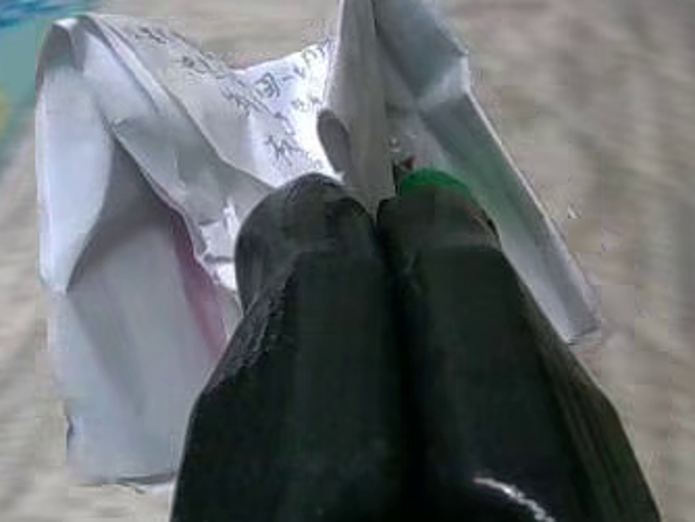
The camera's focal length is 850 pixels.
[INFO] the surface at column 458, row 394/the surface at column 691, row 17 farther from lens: The surface at column 691, row 17.
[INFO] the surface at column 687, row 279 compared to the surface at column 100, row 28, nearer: The surface at column 100, row 28.
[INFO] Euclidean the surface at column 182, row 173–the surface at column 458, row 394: 7 centimeters.
